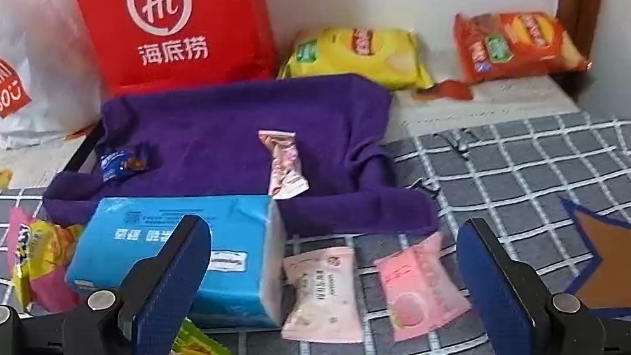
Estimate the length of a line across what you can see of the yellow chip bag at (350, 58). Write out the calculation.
Real span ≈ 16.4 cm
Edges: (290, 57), (419, 60)
Span in the image = √((419 − 290)² + (60 − 57)²) = 129 px
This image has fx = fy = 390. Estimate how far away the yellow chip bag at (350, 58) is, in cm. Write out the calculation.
Distance from the camera = focal length × real span / span in the image = 390 × 16.4 / 129 = 49.6 cm
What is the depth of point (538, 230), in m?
0.282
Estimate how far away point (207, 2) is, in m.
0.409
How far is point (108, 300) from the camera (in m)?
0.066
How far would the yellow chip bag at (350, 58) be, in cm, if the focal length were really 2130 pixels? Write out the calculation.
Distance from the camera = focal length × real span / span in the image = 2130 × 16.4 / 129 = 270.8 cm
